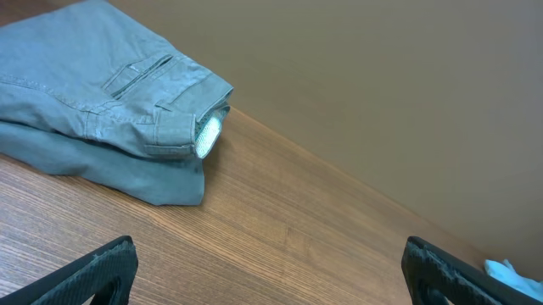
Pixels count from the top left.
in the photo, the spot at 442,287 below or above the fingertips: below
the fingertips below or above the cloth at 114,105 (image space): below
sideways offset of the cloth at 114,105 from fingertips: left by 168 mm
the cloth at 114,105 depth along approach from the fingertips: 213 mm
